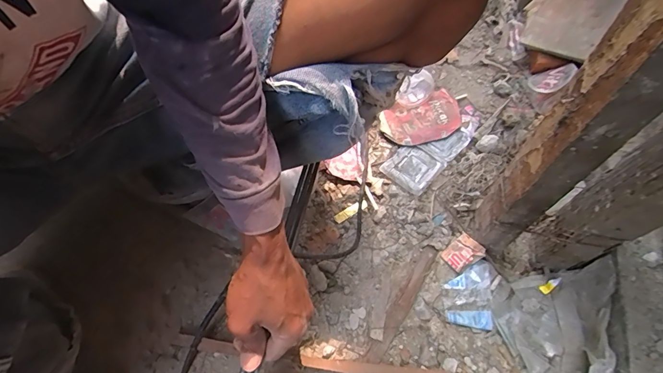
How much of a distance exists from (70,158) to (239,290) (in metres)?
0.208

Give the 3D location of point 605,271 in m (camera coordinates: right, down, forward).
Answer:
(0.350, 0.108, 0.487)

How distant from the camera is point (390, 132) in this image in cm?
66.1

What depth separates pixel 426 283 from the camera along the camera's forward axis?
566 millimetres

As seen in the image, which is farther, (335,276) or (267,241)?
(335,276)

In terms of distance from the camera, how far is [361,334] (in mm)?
520

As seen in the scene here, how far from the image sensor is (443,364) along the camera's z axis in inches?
20.23

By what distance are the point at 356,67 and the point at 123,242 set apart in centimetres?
39.6

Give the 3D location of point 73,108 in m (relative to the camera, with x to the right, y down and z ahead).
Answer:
(-0.231, -0.070, 0.340)

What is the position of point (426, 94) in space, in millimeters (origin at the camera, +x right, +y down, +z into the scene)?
(168, -163, 674)

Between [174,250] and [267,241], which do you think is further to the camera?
[174,250]

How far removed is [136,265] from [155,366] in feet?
0.435

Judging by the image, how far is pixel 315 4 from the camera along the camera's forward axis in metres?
0.312

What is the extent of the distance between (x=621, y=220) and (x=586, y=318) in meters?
0.163

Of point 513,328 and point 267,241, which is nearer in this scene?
point 267,241

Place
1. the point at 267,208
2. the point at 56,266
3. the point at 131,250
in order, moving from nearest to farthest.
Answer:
the point at 267,208
the point at 56,266
the point at 131,250

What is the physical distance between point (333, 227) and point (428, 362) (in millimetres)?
229

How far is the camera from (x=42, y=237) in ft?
1.514

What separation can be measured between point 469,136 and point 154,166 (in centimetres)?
49.8

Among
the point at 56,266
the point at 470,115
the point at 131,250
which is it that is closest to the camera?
the point at 56,266

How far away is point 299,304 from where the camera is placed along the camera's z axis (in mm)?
387

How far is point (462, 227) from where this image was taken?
59.3cm

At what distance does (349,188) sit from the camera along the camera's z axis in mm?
616
